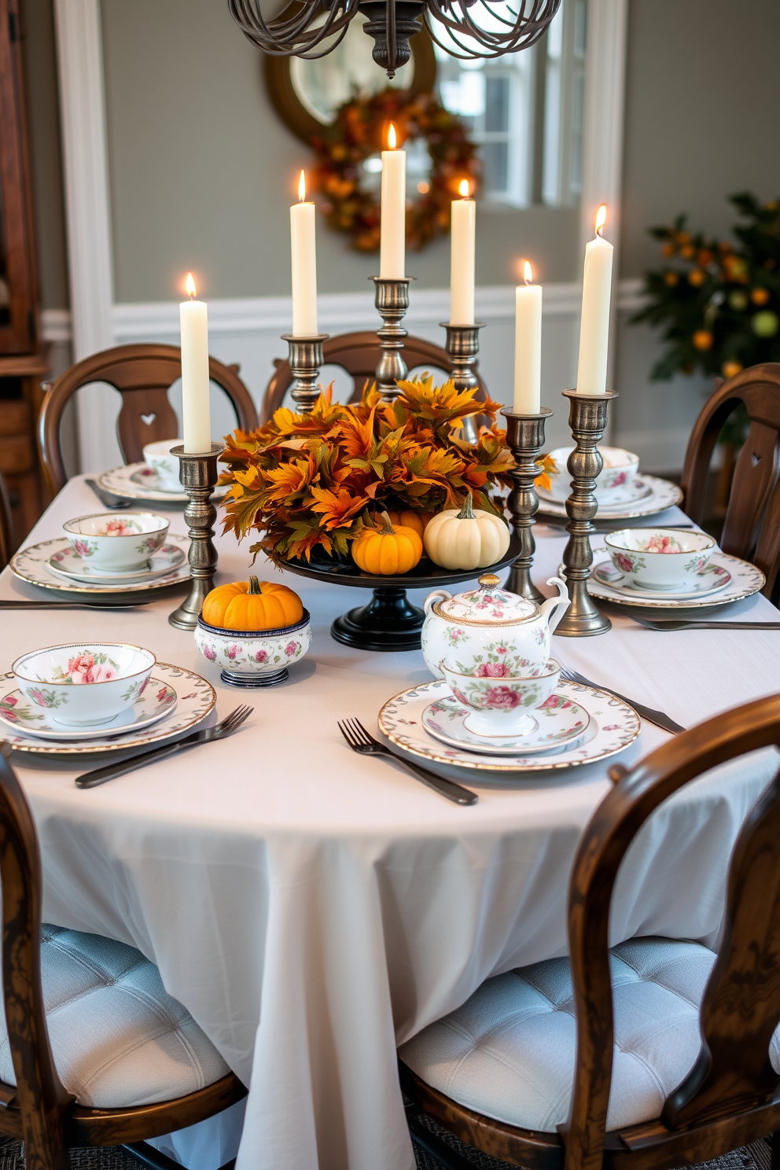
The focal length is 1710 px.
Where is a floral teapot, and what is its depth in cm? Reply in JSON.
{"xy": [490, 630], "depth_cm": 178.7}
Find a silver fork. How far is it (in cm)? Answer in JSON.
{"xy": [166, 749], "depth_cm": 179.2}
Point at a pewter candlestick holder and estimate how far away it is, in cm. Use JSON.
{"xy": [583, 511], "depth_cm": 214.8}
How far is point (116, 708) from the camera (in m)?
1.812
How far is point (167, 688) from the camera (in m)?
1.906
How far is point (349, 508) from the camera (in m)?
2.000
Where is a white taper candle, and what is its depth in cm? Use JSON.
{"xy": [595, 314], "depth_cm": 205.9}
